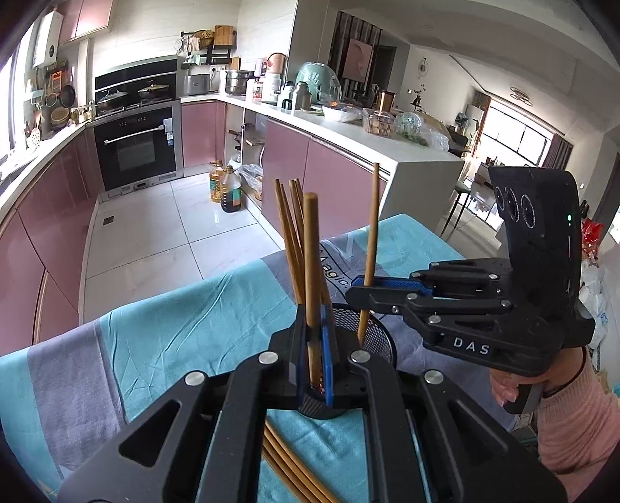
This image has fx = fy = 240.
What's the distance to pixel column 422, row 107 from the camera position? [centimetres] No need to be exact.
approximately 384 cm
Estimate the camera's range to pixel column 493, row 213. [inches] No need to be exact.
approximately 125 in
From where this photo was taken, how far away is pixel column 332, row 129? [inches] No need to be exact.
approximately 31 in
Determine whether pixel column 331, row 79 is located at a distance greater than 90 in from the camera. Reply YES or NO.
NO
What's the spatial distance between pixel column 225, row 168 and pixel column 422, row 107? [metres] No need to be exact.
approximately 4.36 m
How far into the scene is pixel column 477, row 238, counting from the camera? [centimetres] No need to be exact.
approximately 241 cm
